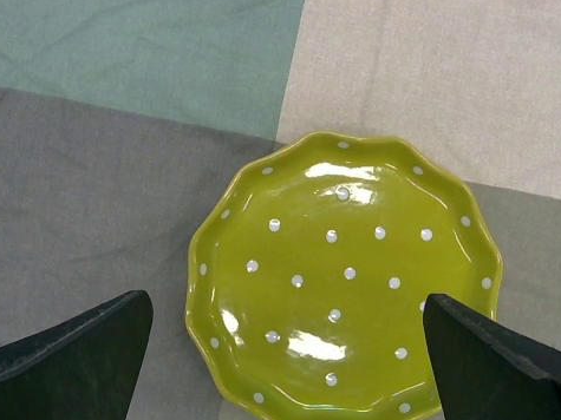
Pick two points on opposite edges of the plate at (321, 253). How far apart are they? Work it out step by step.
Real size ~ 18.8 cm
Opposite edges: (257, 416), (421, 155)
Apparent size = sqrt((421 - 257)**2 + (416 - 155)**2) = 308 px
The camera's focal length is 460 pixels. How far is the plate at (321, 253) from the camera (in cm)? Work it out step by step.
Depth = focal length * real size / apparent size = 460 * 18.8 / 308 = 28.1 cm
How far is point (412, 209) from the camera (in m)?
0.292
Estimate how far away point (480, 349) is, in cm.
10.2
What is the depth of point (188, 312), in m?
0.275
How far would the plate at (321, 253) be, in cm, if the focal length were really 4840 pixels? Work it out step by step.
Depth = focal length * real size / apparent size = 4840 * 18.8 / 308 = 295.4 cm
